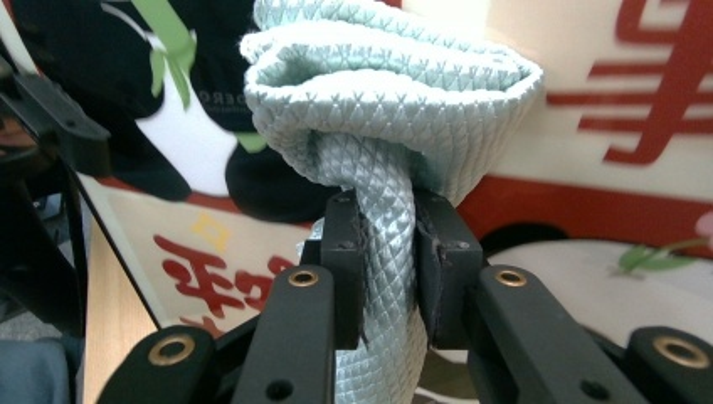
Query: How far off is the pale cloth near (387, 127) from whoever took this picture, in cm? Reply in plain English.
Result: The pale cloth near (387, 127) lies at roughly 7.8 cm from the camera.
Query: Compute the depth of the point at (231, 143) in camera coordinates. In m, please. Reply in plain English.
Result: The range from the camera to the point at (231, 143) is 0.118 m.
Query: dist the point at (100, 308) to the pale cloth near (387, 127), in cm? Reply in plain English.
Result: Going straight from the point at (100, 308) to the pale cloth near (387, 127) covers 31.8 cm.
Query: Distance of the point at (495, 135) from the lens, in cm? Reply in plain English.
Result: Measured from the camera, the point at (495, 135) is 7.6 cm away.
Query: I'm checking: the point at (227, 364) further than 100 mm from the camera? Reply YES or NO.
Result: NO.
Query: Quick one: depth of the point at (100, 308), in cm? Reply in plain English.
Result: The depth of the point at (100, 308) is 29.2 cm.
